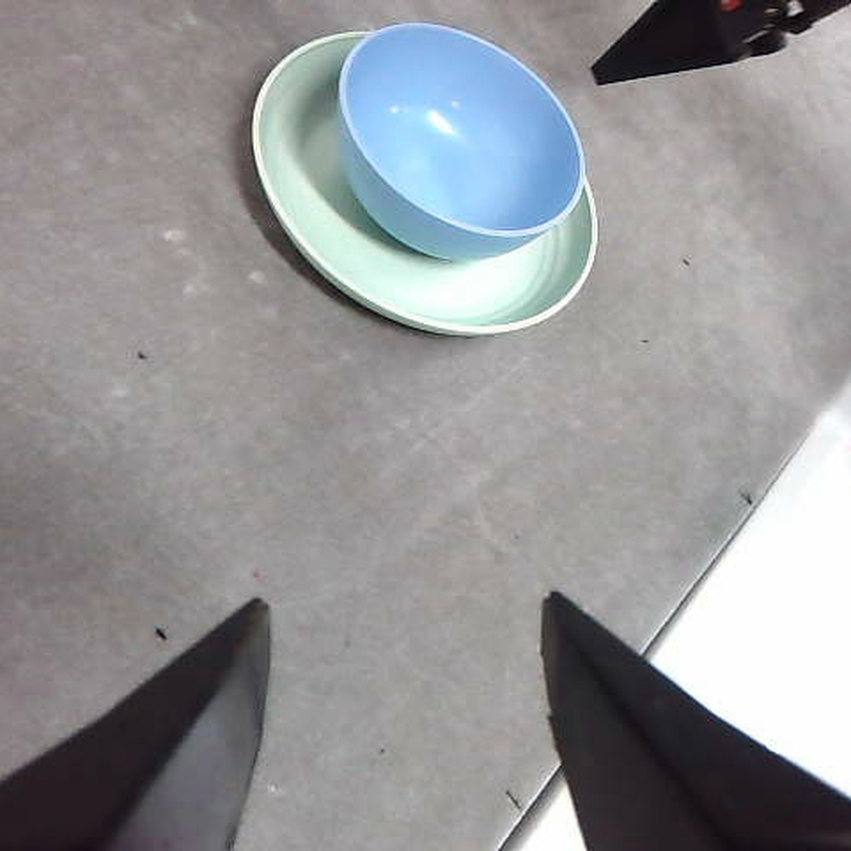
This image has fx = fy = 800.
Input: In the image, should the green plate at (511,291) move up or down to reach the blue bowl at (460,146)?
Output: up
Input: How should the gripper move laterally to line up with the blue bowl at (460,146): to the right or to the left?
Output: right
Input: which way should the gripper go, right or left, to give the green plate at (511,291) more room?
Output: left
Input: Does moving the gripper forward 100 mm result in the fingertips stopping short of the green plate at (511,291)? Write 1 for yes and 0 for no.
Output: 1
